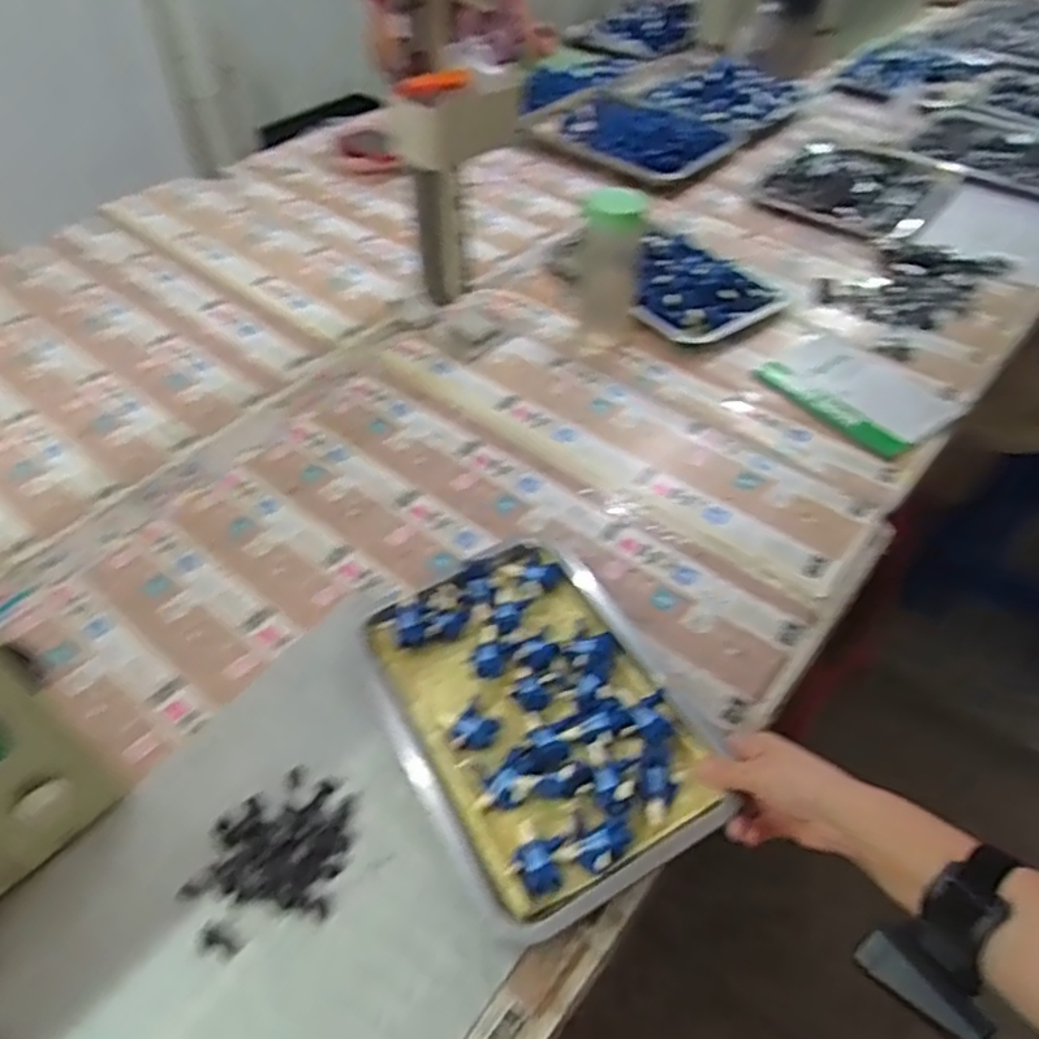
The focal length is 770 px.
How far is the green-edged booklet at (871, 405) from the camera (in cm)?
93.5
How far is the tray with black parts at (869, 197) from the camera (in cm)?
128.2
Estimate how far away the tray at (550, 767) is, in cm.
61.3
